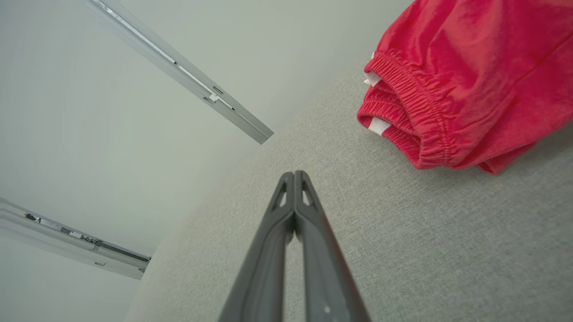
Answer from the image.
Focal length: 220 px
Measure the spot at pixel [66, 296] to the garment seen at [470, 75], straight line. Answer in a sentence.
The vector from the spot at pixel [66, 296] to the garment seen at [470, 75] has a length of 133.8 cm.
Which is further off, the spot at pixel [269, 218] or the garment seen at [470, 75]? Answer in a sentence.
When the spot at pixel [269, 218] and the garment seen at [470, 75] are compared by camera distance, the farther is the garment seen at [470, 75].
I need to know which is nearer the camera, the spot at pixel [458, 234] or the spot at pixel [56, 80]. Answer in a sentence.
Between the spot at pixel [458, 234] and the spot at pixel [56, 80], the one more in the foreground is the spot at pixel [458, 234].
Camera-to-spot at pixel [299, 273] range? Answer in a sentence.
Along the camera's viewing axis, the spot at pixel [299, 273] is 21.6 cm out.
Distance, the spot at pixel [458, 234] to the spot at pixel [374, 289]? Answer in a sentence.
Between the spot at pixel [458, 234] and the spot at pixel [374, 289], the distance is 7.1 cm.
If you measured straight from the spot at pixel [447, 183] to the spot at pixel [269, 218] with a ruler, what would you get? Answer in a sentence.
The spot at pixel [447, 183] and the spot at pixel [269, 218] sit about 15.4 cm from each other.
